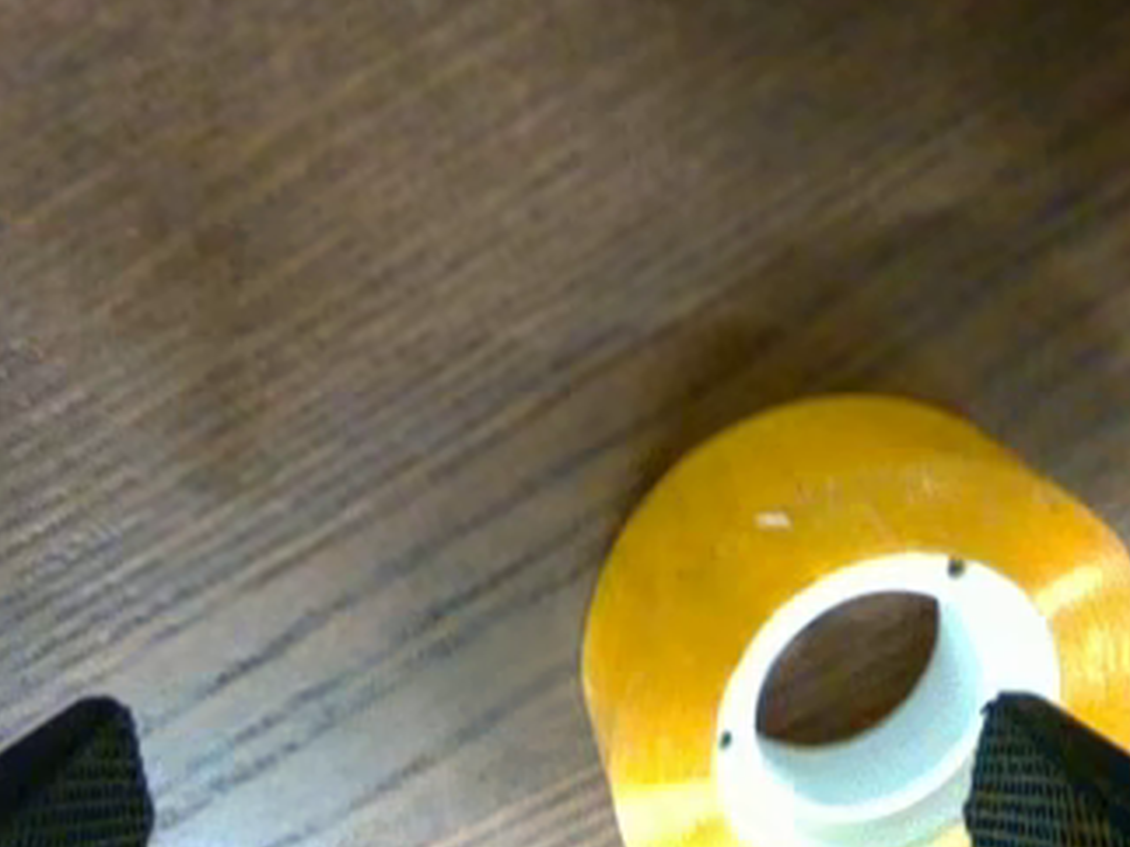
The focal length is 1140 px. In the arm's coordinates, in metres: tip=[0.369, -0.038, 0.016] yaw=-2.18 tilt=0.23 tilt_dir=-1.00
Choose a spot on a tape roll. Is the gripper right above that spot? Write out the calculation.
Tape roll: pixel (844, 502)
Spot straight below the gripper: (540, 600)
Offset right in the image: about 0.027 m
Offset up in the image: about 0.017 m
Image right, in the arm's axes = (cos(yaw), sin(yaw)) = (cos(-2.18), sin(-2.18)) = (-0.572, -0.820)
Image up, in the arm's axes = (-sin(yaw), cos(yaw)) = (0.820, -0.572)
Move = offset right * image right + offset up * image up = 0.027 * (-0.572, -0.820) + 0.017 * (0.820, -0.572) = (-0.002, -0.032) m
Goal = tip + move = (0.369, -0.038) + (-0.002, -0.032) = (0.367, -0.070) m
Length of the move = sqrt((-0.002)^2 + (-0.032)^2) = 0.032 m
Lined up (within 0.02 m)? 0.032 >= 0.02, so no
